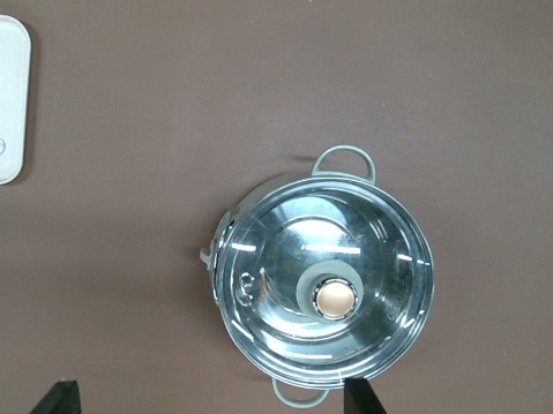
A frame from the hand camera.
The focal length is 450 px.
1. Hey, is the hand aimed at the pot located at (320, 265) to within about 48 mm? Return a boolean.
false
2. After going 590 mm forward, am I still short of the pot? Return a boolean.
false
